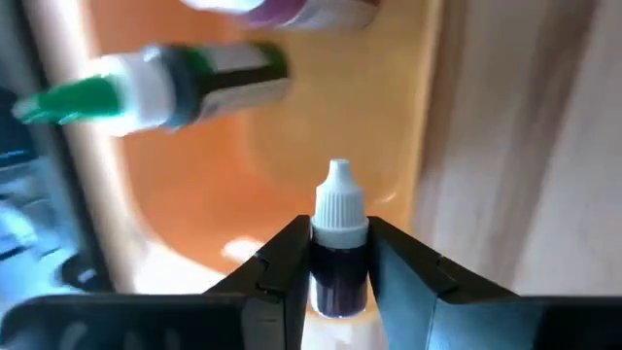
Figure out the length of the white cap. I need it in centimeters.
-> 2.6 centimetres
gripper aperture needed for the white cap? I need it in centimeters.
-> 1.4 centimetres
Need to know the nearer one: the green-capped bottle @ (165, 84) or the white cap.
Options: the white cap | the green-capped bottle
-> the white cap
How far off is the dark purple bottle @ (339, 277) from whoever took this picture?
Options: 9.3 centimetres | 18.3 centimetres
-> 9.3 centimetres
